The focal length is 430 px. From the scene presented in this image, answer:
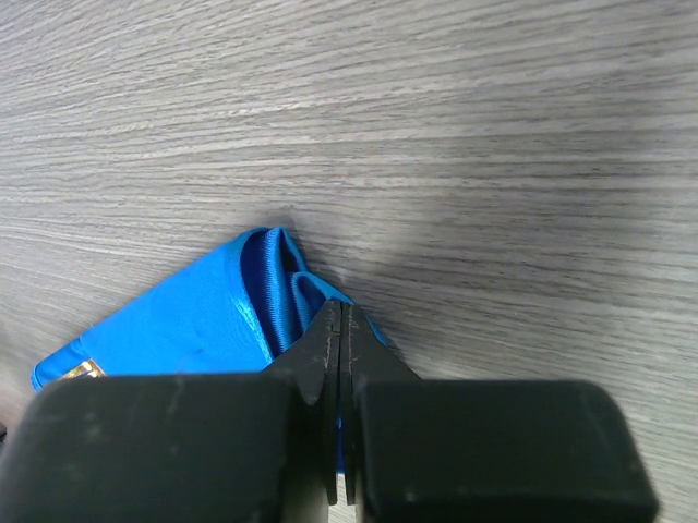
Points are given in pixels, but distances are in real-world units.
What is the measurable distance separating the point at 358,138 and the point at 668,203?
0.082m

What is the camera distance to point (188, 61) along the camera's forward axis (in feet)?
0.519

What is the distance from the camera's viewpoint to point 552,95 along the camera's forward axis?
0.101m

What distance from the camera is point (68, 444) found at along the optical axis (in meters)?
0.032

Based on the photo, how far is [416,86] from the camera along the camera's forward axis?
0.386 ft

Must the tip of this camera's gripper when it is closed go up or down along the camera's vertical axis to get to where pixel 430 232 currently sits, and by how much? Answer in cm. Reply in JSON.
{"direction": "up", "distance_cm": 2.7}

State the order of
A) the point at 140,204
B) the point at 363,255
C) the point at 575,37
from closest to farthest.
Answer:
the point at 575,37 < the point at 363,255 < the point at 140,204

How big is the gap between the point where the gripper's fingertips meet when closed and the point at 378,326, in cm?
1.4

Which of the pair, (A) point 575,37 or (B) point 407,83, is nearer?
(A) point 575,37

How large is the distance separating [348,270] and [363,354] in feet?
0.190

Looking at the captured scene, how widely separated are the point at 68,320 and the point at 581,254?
309mm

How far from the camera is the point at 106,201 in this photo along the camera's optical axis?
8.52 inches

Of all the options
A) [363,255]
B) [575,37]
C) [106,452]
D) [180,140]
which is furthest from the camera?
[180,140]

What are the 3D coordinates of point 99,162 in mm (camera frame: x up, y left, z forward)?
(49, 124, 209)

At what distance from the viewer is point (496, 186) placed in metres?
0.115

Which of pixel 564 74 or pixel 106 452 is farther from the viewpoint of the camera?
pixel 564 74

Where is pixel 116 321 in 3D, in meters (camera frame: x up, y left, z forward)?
(-0.032, 0.124, 0.225)

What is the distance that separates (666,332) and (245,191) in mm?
139

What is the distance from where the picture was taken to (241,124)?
0.154 meters

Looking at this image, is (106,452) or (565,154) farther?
(565,154)

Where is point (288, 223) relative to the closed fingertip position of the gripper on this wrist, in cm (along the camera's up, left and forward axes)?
(3.2, 2.0, 0.8)

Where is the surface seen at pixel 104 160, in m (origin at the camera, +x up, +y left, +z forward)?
(0.049, 0.120, 0.206)

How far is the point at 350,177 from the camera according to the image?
0.450ft

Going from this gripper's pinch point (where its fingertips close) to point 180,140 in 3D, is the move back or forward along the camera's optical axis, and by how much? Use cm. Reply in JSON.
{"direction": "forward", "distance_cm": 2.4}

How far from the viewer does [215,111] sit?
159mm

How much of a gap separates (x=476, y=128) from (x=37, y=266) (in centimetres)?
30.2

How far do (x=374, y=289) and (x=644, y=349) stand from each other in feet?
0.256
